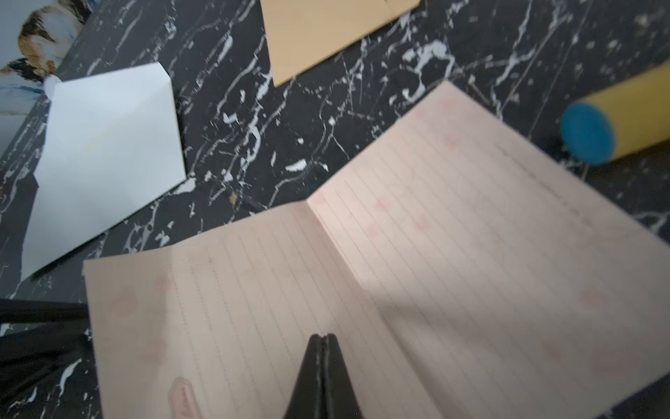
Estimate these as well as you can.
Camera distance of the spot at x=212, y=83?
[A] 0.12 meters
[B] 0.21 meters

[B]

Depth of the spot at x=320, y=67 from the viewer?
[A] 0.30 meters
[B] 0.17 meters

[B]

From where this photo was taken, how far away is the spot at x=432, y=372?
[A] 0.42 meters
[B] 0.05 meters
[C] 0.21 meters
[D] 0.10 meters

[D]

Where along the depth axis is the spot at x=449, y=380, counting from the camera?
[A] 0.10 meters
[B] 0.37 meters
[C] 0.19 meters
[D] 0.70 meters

[A]

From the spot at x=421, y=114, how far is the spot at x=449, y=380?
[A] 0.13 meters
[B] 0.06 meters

[A]

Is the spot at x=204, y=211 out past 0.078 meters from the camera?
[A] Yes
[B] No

[A]

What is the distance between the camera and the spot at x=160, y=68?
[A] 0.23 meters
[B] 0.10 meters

[A]

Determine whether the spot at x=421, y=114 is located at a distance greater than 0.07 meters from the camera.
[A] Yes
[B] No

[A]

